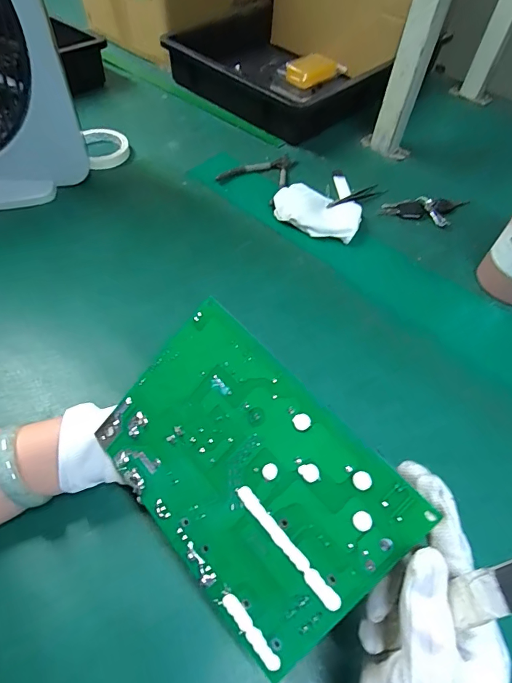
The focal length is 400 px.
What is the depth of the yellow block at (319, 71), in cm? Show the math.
Edge pixels: (286, 81), (334, 61)
Real span ≈ 11.5 cm
Span in pixels = √((334 - 286)² + (81 - 61)²) = 52 px
Depth = focal length · real span / span in pixels = 400 · 11.5 / 52 = 88.5 cm
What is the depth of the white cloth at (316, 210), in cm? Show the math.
Edge pixels: (273, 198), (358, 228)
Real span ≈ 13.7 cm
Span in pixels = √((358 - 273)² + (228 - 198)²) = 90 px
Depth = focal length · real span / span in pixels = 400 · 13.7 / 90 = 60.9 cm
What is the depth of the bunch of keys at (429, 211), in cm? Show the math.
Edge pixels: (380, 212), (467, 203)
Real span ≈ 13.8 cm
Span in pixels = √((467 - 380)² + (212 - 203)²) = 87 px
Depth = focal length · real span / span in pixels = 400 · 13.8 / 87 = 63.4 cm
